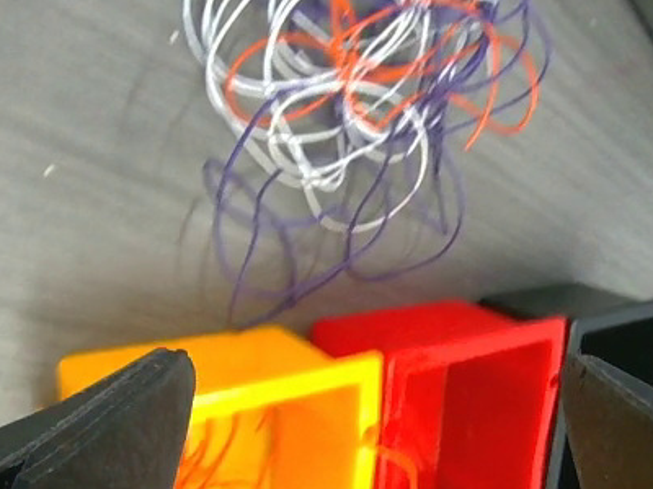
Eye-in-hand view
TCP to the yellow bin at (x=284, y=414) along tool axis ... 7.6 centimetres
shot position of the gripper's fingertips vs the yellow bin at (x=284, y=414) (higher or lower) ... Higher
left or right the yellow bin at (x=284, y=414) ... Left
